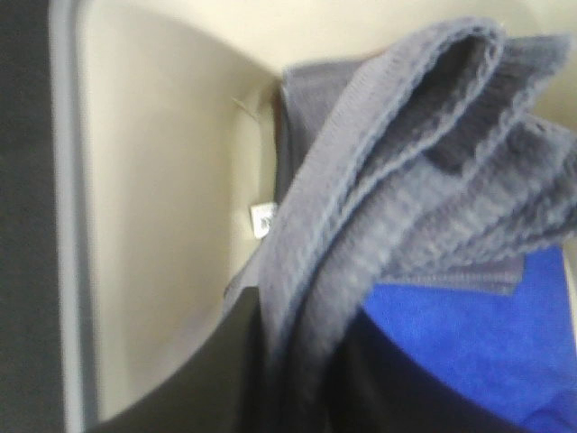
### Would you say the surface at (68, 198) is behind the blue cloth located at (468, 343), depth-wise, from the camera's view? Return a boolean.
False

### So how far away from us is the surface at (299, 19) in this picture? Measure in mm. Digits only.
334

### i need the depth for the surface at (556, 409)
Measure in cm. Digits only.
30.9

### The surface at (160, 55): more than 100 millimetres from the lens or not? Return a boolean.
True

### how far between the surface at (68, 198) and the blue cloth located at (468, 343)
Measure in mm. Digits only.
279

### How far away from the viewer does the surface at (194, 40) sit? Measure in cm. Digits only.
30.7

